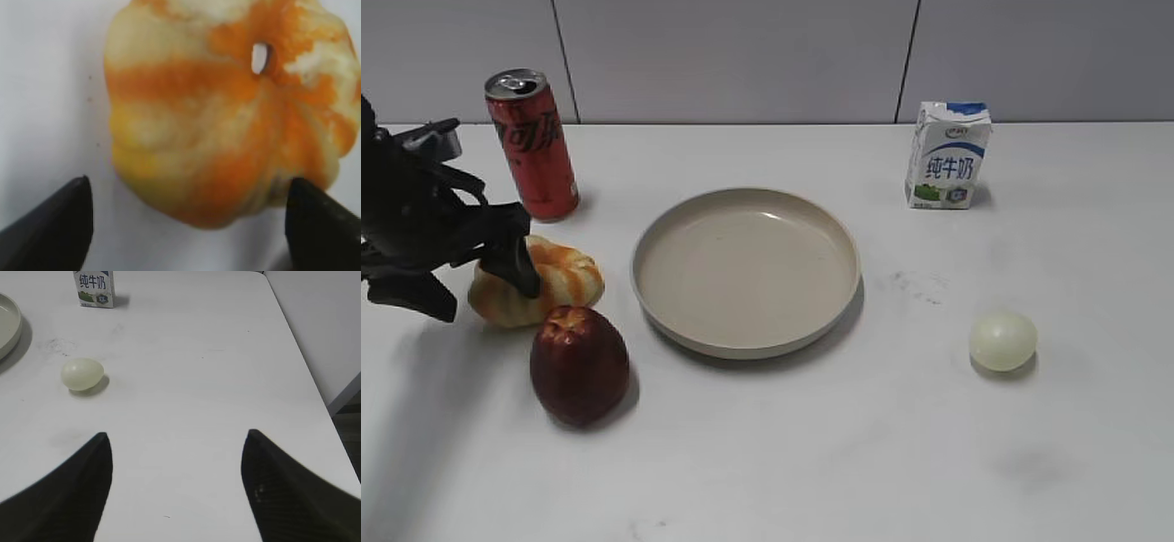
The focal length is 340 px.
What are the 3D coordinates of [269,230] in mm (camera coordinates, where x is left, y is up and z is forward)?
(-38, -41, 150)

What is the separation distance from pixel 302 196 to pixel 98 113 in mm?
73

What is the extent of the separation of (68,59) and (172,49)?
0.125 feet

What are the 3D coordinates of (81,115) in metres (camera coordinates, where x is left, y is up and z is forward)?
(0.035, 0.007, 0.119)

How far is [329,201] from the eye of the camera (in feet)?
0.327

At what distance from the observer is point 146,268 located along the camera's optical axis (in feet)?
0.460

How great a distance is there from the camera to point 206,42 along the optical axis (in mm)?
101

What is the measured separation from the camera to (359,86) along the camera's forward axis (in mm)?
127

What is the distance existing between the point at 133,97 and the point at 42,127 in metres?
0.037

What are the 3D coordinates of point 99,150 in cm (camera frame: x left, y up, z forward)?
(2.9, -0.5, 12.5)

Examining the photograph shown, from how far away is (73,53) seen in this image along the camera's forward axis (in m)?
0.113

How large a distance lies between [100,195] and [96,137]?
2.3 cm

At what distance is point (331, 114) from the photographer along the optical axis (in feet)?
0.413

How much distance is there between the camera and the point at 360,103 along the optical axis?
0.420ft

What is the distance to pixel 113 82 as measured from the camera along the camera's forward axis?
103mm

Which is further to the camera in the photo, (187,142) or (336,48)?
(336,48)

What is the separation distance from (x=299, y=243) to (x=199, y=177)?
0.131ft

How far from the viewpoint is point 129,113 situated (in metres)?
0.101

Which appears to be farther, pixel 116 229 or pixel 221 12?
pixel 116 229

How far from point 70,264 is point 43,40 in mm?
70

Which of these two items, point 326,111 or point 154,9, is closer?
point 154,9
